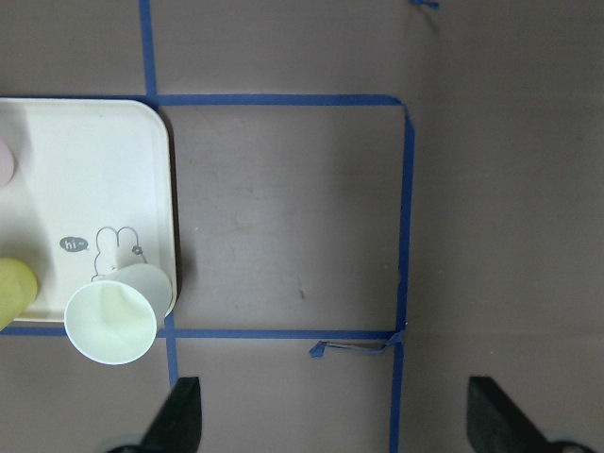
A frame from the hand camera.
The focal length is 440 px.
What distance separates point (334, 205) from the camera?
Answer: around 42.7 cm
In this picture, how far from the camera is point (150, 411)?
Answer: around 47.9 cm
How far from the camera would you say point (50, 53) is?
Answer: around 39.7 cm
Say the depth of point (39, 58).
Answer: around 39.8 cm
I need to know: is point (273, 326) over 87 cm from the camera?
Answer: nope
